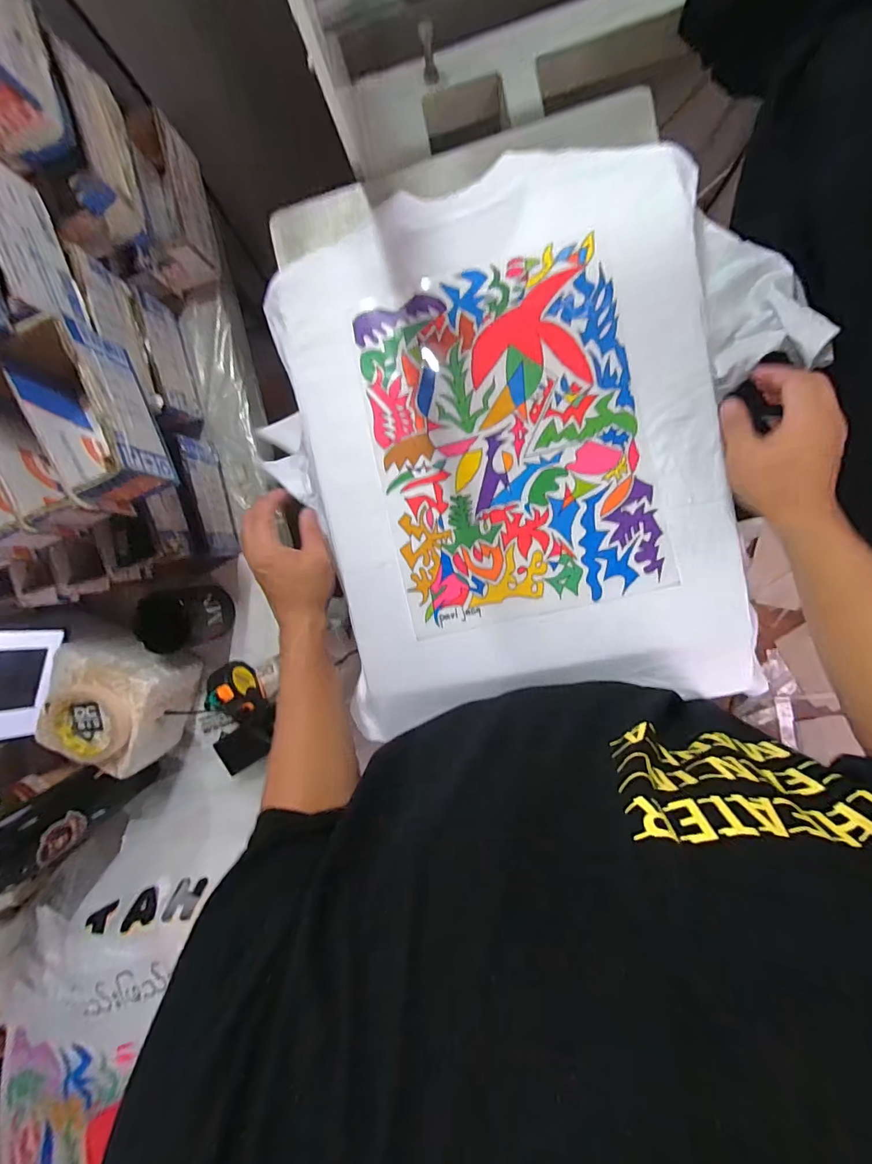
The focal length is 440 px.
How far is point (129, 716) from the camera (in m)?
0.547
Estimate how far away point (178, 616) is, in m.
0.558
